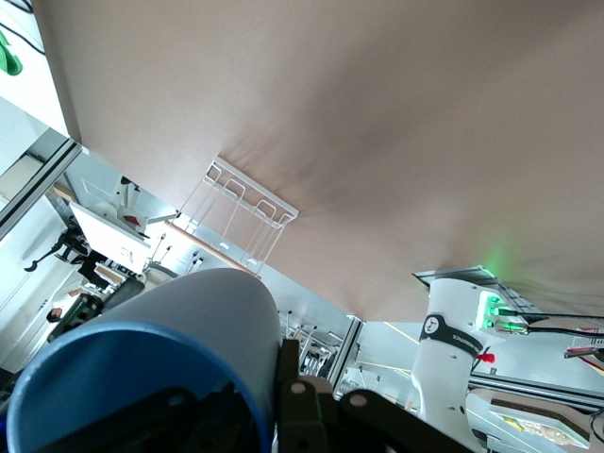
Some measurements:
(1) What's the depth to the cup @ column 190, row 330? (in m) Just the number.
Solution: 0.107
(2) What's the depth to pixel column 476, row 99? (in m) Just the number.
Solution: 0.413
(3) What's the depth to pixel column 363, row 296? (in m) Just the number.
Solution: 1.169
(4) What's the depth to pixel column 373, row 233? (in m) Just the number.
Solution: 0.789
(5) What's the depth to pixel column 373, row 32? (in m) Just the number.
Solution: 0.397
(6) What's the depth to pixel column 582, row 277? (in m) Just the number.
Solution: 0.610
